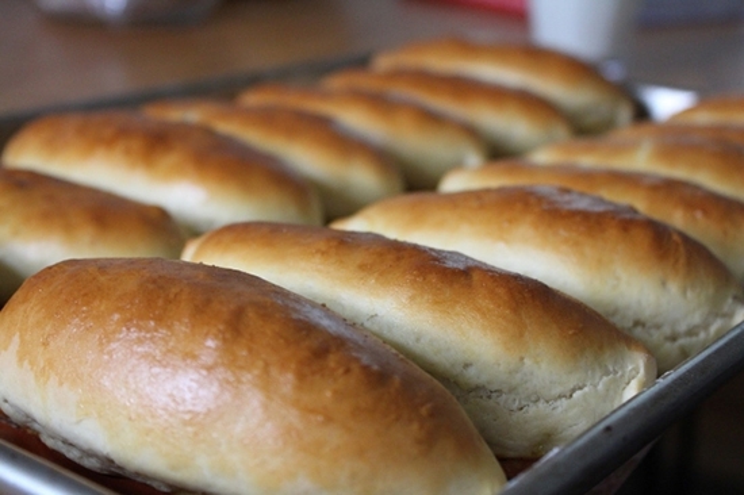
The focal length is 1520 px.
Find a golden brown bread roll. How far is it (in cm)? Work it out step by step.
Location: (455, 327)
Edge pixels: (215, 230), (629, 396)
Apparent size = sqrt((629 - 215)**2 + (396 - 230)**2) = 446 px
True size ~ 12.5 cm
Depth = focal length * true size / apparent size = 1520 * 12.5 / 446 = 42.6 cm
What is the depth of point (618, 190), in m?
0.555
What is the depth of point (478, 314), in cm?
42.5
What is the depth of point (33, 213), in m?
0.513
